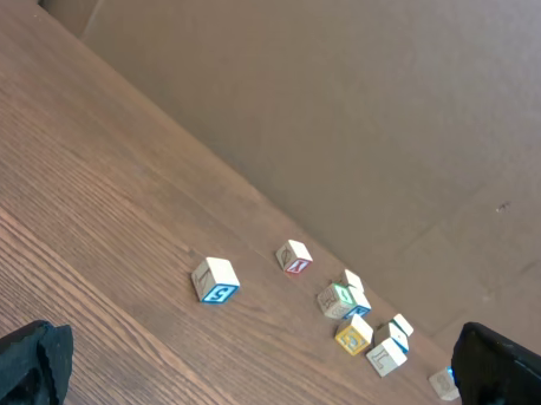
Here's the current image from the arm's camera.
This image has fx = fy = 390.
[request] Knock the cream cube near column 214, row 276 into the smooth butterfly cube near column 356, row 331: which way does the smooth butterfly cube near column 356, row 331 go on camera, right or left?
[reply] right
[request] With x counting up from the image's left edge, would assigning the cream cube near column 214, row 276's x to the smooth butterfly cube near column 356, row 331 by mistake give an x that is too large or too small?
[reply] too small
